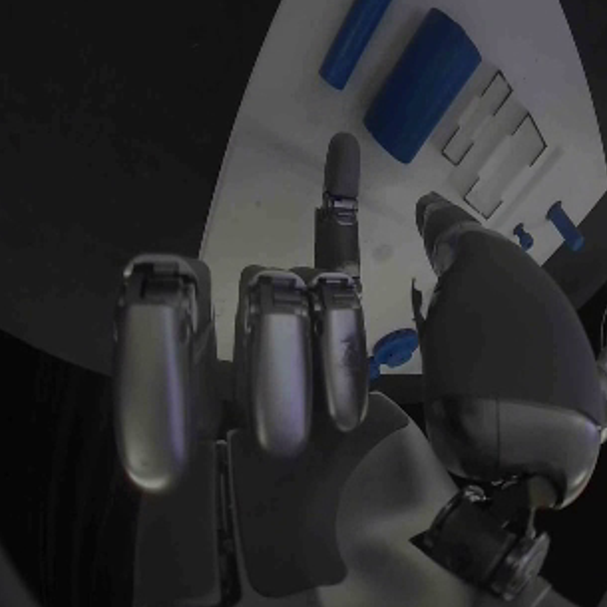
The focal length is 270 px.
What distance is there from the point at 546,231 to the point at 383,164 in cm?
22.5

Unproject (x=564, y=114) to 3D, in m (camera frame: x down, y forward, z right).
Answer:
(-0.114, 0.118, 0.203)

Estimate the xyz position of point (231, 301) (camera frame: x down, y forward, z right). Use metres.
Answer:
(0.000, 0.220, -0.059)

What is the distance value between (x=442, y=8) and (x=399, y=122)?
0.06m

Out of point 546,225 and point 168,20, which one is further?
point 546,225

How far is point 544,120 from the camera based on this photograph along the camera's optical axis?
0.12 metres

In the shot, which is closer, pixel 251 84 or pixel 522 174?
pixel 251 84

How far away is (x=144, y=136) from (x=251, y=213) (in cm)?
7.8

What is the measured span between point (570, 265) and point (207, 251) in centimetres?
49.4

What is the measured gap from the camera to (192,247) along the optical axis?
19.5cm

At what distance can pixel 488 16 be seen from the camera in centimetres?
8.5

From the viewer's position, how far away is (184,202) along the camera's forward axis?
6.63 inches

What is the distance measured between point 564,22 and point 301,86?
18.3 cm

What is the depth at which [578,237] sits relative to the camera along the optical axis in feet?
0.51

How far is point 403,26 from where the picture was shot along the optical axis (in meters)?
0.10

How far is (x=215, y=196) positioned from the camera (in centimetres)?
16.4

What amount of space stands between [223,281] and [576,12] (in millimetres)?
304

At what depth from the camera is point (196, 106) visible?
12.6 centimetres

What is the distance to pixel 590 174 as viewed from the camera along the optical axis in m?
0.16

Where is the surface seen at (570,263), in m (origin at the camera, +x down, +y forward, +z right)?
(-0.030, 0.277, 0.411)

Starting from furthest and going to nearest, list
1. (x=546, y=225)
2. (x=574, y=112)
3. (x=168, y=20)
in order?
1. (x=546, y=225)
2. (x=574, y=112)
3. (x=168, y=20)

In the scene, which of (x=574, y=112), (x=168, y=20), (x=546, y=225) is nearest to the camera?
(x=168, y=20)
